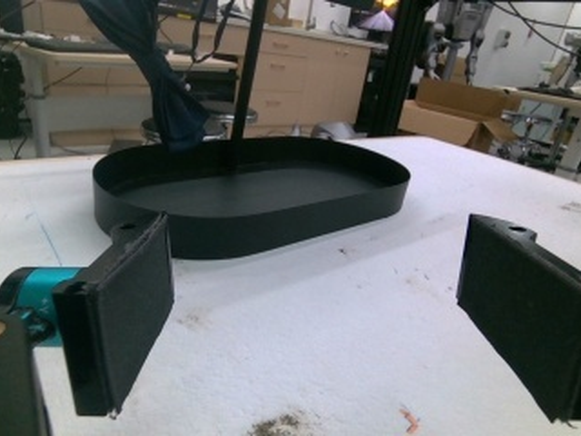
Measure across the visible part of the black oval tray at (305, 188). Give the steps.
Physical size ~ 25.3 cm
Edge pixels: (94, 208), (406, 187)
Size in the image = sqrt((406 - 94)**2 + (208 - 187)**2) = 313 px
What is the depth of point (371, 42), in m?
3.448
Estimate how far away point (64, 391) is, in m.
0.149
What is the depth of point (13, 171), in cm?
33.4
